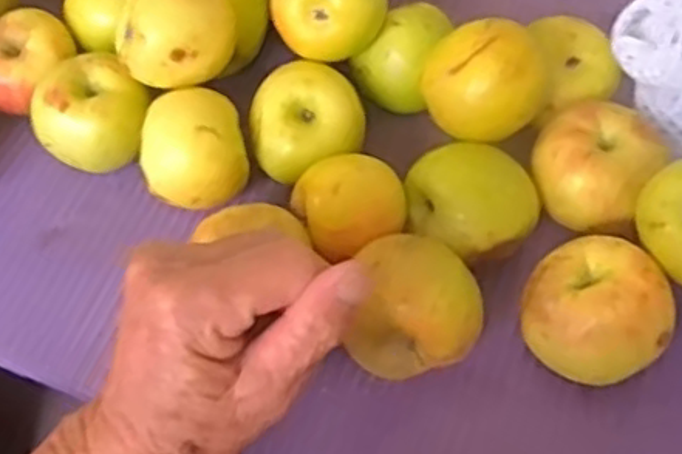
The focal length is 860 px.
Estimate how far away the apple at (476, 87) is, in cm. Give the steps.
Opposite edges: (420, 82), (548, 82)
True size ≈ 6.4 cm
Apparent size = 548 - 420 = 128 px
Depth = focal length * true size / apparent size = 860 * 6.4 / 128 = 43.0 cm
